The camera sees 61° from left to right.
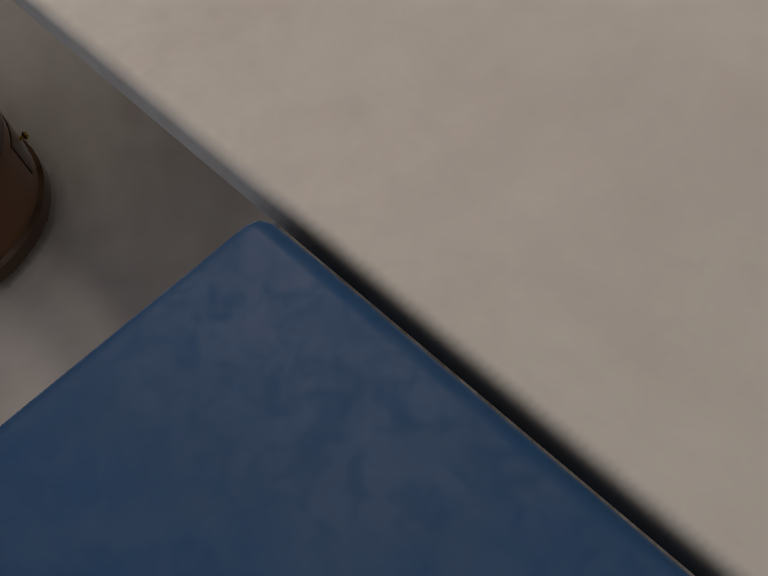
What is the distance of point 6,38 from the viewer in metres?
2.016

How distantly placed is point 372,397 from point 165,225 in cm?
137.4

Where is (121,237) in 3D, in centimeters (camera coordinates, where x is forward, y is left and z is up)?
(166.5, 67.2, 12.9)

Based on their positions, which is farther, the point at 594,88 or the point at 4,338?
the point at 4,338

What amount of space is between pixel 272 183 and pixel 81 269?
1253 mm

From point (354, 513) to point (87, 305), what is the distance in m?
1.362

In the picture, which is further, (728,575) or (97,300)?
(97,300)

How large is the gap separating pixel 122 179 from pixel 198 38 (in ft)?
4.025

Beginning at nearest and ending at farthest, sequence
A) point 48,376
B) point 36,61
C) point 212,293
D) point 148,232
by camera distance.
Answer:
point 212,293 < point 48,376 < point 148,232 < point 36,61

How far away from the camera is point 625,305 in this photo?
1.632 ft

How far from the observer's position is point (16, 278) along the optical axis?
63.54 inches

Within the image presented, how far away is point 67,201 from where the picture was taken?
172.1 centimetres

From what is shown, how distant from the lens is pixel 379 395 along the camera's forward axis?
44.7 cm

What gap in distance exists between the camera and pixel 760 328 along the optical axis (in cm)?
48.7

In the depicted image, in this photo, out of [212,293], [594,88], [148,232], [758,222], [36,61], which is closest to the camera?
[212,293]

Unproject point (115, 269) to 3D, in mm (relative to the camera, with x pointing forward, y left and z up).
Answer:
(1621, 669, 46)

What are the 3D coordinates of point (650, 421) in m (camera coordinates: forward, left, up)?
(0.455, -0.186, -0.093)

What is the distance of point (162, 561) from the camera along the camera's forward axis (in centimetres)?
39.9

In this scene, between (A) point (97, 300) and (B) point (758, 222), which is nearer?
(B) point (758, 222)

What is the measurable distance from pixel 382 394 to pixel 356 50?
1.167 feet

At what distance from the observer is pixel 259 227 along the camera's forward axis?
1.690 ft

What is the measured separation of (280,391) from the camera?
0.449 meters

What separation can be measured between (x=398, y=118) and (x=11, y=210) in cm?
131.3
